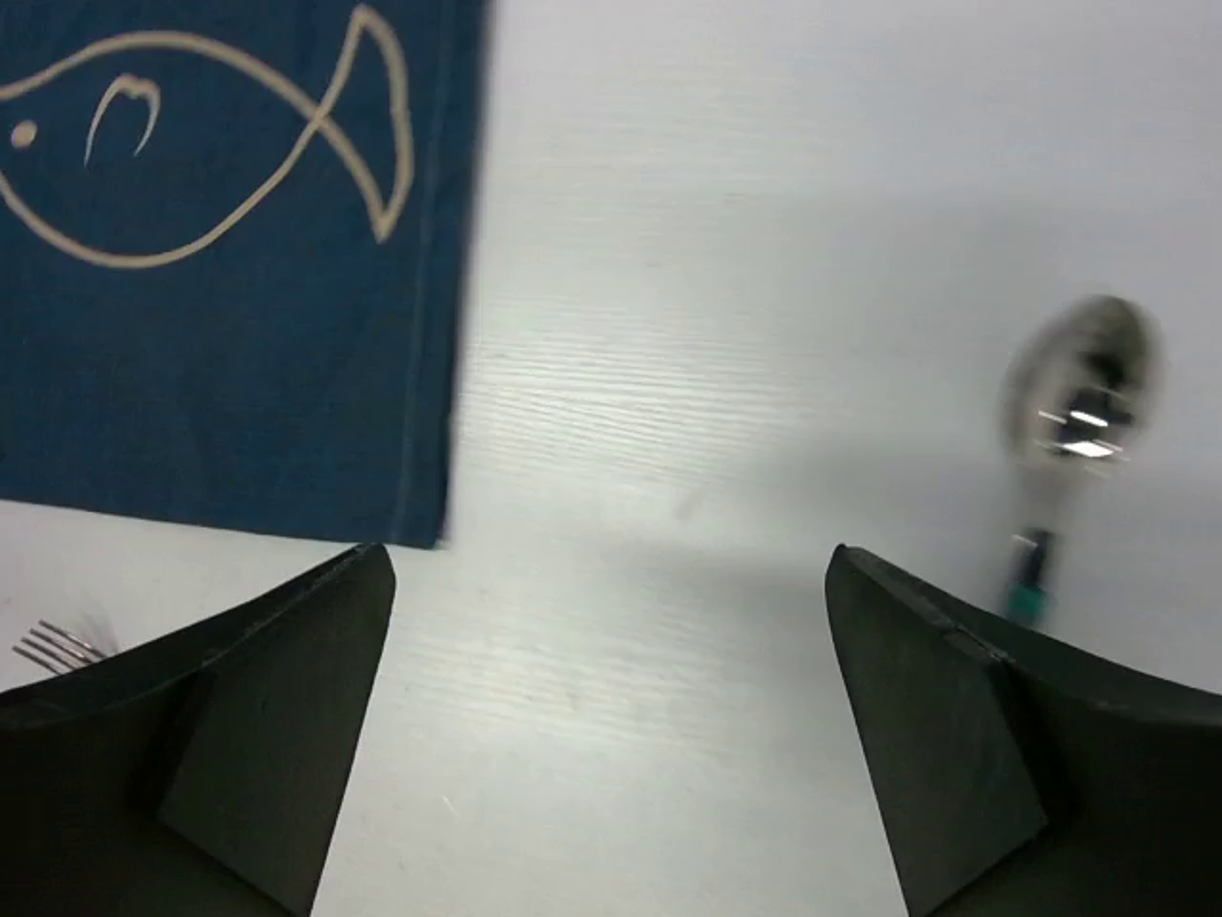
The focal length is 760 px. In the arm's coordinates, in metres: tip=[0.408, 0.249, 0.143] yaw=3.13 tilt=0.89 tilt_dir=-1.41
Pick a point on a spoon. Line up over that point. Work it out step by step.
Spoon: pixel (1079, 386)
Spot straight below the gripper: (688, 515)
Gap right in the image ≈ 0.129 m
Gap up in the image ≈ 0.043 m
Image right, in the arm's axes = (cos(yaw), sin(yaw)) = (cos(3.13), sin(3.13)) = (-1.000, 0.012)
Image up, in the arm's axes = (-sin(yaw), cos(yaw)) = (-0.012, -1.000)
Move = gap right × image right + gap up × image up = 0.129 × (-1.000, 0.012) + 0.043 × (-0.012, -1.000) = (-0.130, -0.041) m
Target = tip + move = (0.408, 0.249) + (-0.130, -0.041) = (0.278, 0.208) m
Length of the move = √((-0.130)² + (-0.041)²) = 0.136 m
Lined up before the move (within 0.02 m)? 0.136 ≥ 0.02, so no
